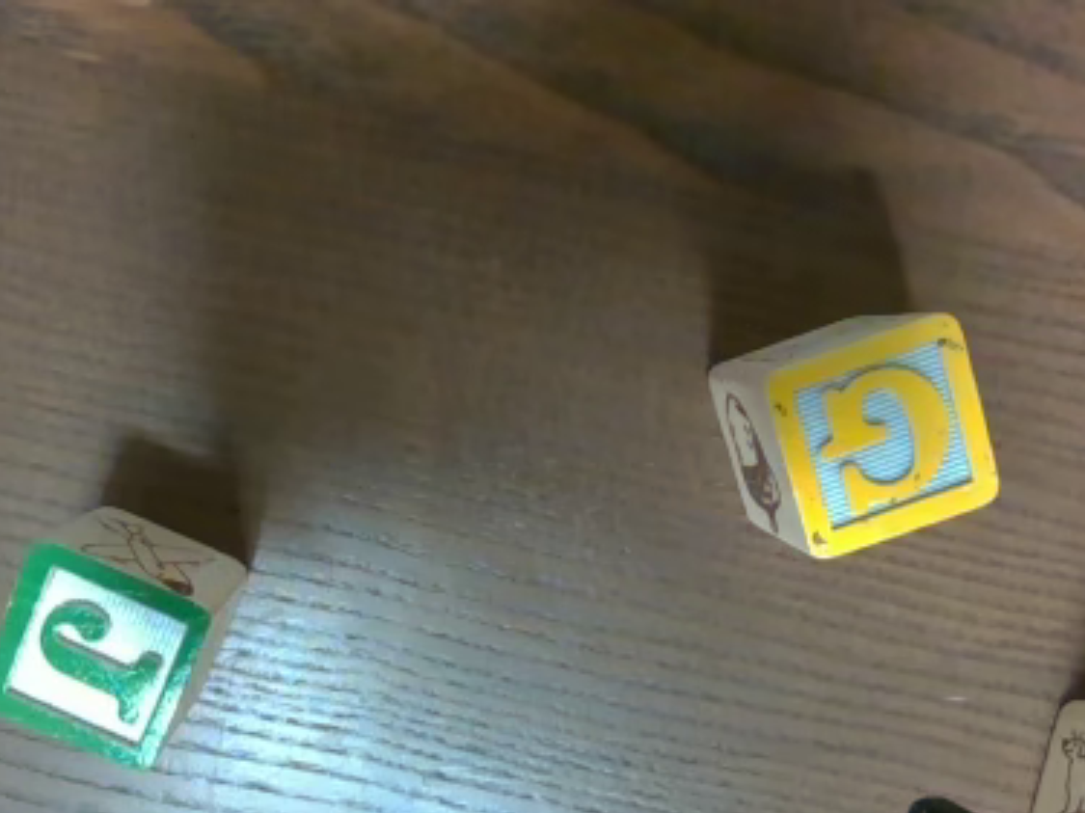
Q: What's the range from the camera to the green-faced cube located at (x=122, y=603)? Use millimeters.
A: 144 millimeters
Q: What's the range from the camera to the yellow-faced cube located at (x=849, y=403)? Use millimeters.
A: 138 millimeters
Q: need width of the green-faced cube located at (x=122, y=603)
Use millimeters.
A: 31 millimeters
